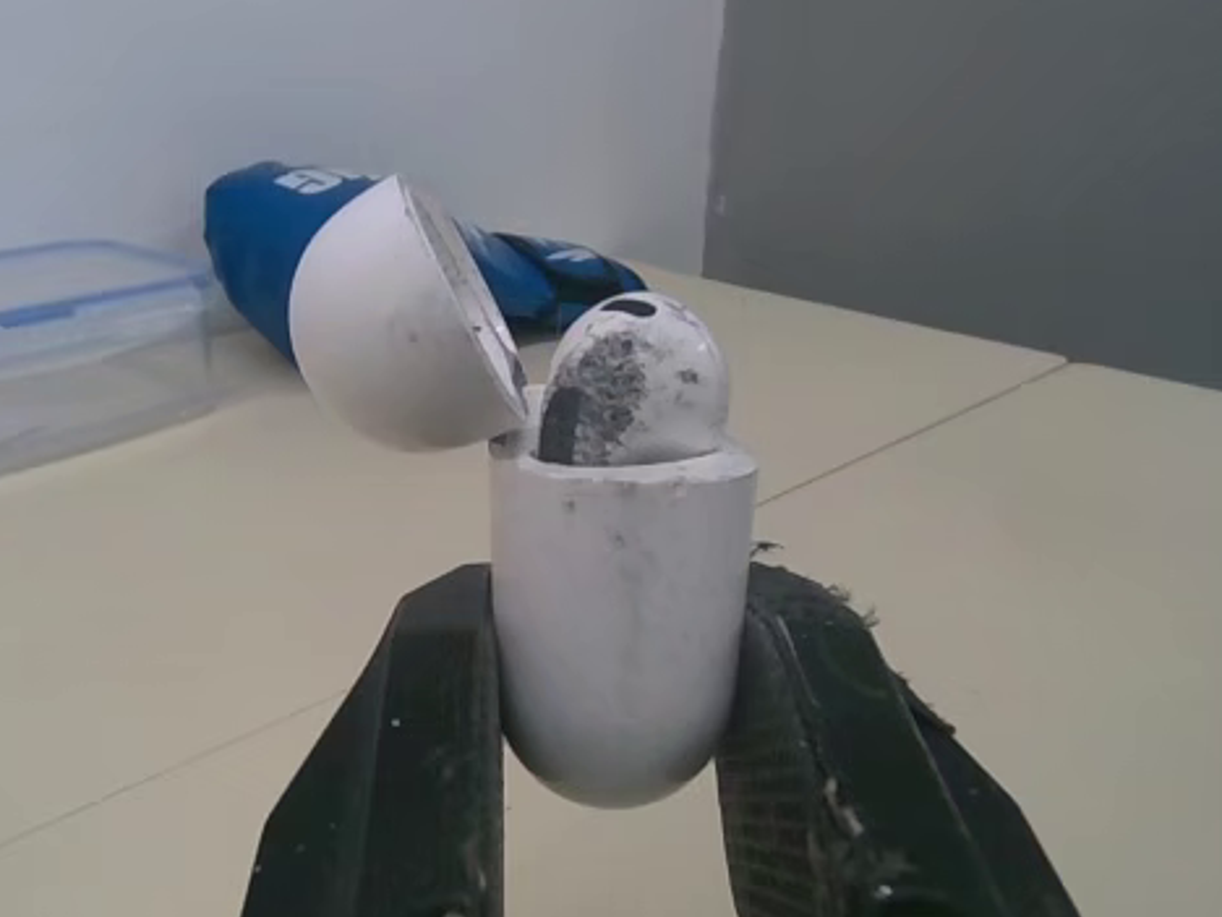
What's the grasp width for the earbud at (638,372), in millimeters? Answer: 13
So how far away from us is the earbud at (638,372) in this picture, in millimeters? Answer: 73
